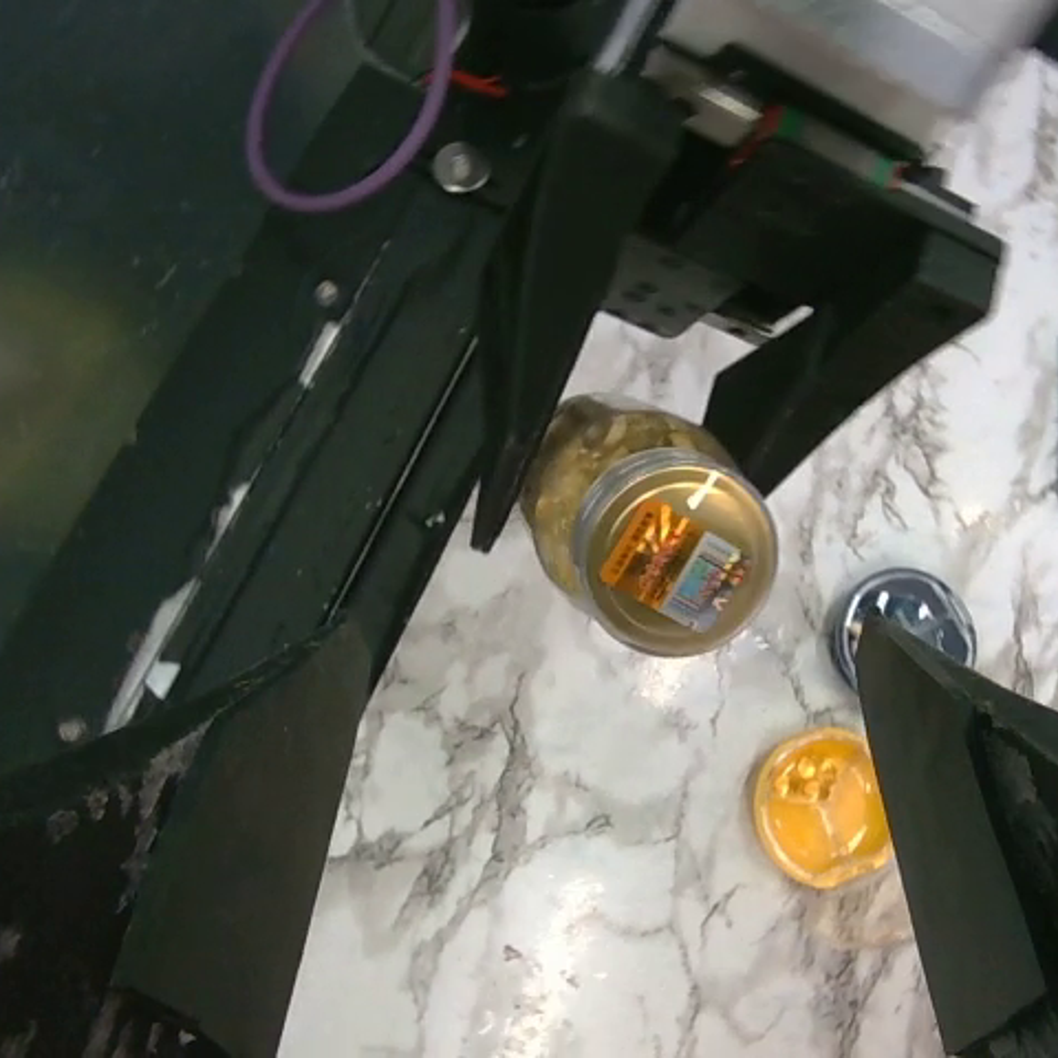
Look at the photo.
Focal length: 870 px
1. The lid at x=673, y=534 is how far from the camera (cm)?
16.4cm.
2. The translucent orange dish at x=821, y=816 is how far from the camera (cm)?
42.3cm.
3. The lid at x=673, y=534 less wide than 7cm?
Yes.
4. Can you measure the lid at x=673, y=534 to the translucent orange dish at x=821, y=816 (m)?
0.304m.
